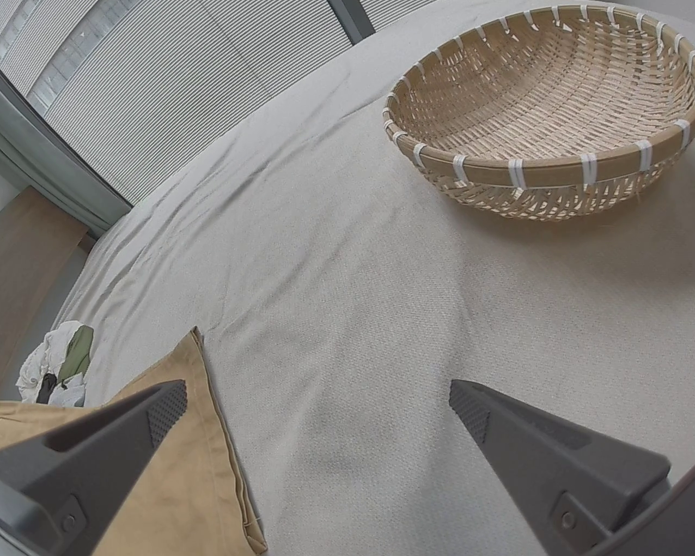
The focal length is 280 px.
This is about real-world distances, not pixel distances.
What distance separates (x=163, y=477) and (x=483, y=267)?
34.0 cm

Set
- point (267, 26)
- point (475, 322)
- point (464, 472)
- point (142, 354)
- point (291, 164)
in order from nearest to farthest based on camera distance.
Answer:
point (464, 472) → point (475, 322) → point (142, 354) → point (291, 164) → point (267, 26)

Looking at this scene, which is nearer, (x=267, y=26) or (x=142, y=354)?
(x=142, y=354)

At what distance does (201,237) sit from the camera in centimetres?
44.8

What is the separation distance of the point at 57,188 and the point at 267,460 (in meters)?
1.518

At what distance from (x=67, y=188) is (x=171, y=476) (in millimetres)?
1419

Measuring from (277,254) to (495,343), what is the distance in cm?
24.0

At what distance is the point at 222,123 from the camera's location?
1041mm

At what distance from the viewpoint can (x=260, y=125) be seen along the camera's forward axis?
721mm

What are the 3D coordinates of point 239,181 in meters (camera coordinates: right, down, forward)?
(-0.211, -0.187, 0.504)

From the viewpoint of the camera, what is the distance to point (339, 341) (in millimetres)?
214

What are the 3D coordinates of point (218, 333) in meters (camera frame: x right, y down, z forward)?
(-0.139, 0.063, 0.288)

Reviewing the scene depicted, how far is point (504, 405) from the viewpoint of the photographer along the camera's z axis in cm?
7.2

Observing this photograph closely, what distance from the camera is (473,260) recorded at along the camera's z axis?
196mm

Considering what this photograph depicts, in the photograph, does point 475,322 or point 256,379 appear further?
point 256,379

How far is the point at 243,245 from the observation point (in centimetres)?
36.7

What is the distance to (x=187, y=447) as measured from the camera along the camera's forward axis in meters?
0.222

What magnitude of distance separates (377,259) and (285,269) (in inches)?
4.21

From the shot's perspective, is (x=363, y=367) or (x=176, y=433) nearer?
(x=363, y=367)

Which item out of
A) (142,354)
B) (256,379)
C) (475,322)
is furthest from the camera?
(142,354)

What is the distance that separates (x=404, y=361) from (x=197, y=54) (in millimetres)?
1296

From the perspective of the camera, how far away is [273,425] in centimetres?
19.8

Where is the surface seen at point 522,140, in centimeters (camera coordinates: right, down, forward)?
(17.8, -13.0, 23.8)
